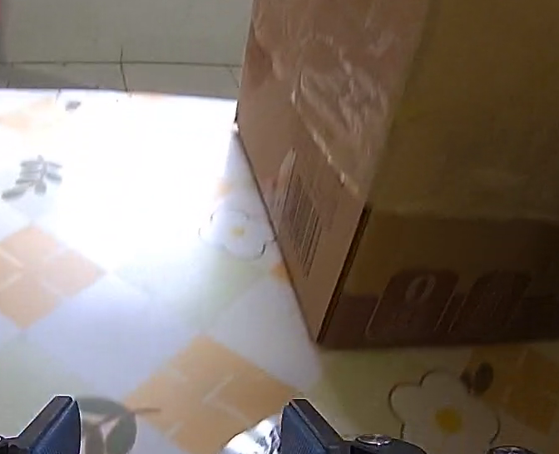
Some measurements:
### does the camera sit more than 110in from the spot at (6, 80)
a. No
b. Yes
a

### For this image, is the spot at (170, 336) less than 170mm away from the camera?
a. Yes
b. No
b

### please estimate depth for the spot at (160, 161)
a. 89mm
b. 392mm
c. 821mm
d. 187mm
b

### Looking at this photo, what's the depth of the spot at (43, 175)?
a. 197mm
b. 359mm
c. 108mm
b

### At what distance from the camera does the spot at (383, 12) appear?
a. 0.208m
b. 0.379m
a

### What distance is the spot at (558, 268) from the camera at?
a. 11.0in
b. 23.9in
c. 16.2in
a

